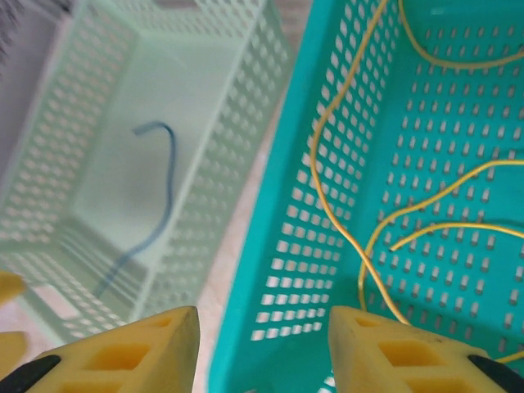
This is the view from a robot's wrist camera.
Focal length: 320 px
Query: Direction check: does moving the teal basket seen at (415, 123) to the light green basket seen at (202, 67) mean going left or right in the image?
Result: Left.
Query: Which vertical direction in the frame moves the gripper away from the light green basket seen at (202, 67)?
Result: Down.
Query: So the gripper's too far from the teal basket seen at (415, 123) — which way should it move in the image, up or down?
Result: Up.
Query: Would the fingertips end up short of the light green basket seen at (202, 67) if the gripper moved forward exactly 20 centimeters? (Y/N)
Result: Y.
